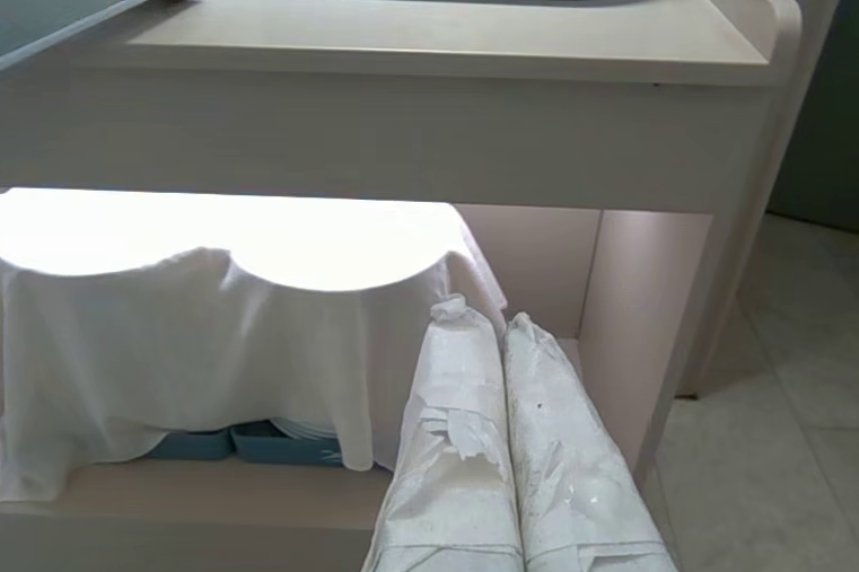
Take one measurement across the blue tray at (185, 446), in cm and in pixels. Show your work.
Real span: about 9.6 cm
Opposite edges: (152, 449), (233, 443)
Span in pixels = sqrt((233 - 152)^2 + (449 - 443)^2) = 81 px
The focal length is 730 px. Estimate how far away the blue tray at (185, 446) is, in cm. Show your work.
Depth = focal length * real span / span in pixels = 730 * 9.6 / 81 = 86.5 cm
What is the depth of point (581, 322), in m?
1.043
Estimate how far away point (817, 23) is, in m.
1.076
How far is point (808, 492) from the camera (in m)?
1.374
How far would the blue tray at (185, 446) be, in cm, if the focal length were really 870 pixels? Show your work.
Depth = focal length * real span / span in pixels = 870 * 9.6 / 81 = 103.1 cm
